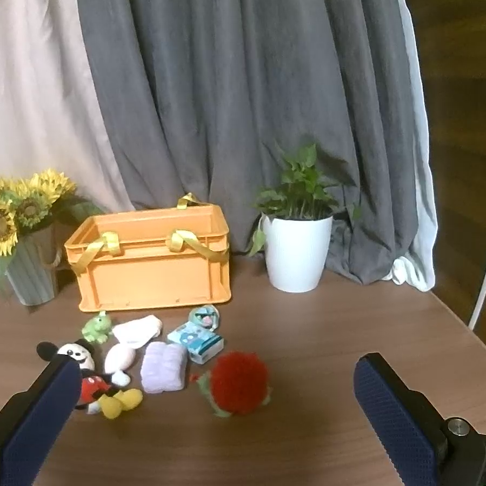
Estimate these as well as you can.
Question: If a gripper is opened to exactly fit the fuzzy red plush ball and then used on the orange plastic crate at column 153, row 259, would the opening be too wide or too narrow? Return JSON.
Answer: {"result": "too narrow"}

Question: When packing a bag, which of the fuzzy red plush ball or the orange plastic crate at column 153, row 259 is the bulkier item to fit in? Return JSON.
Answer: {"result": "the orange plastic crate"}

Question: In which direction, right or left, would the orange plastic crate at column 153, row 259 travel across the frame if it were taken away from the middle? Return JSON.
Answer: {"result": "left"}

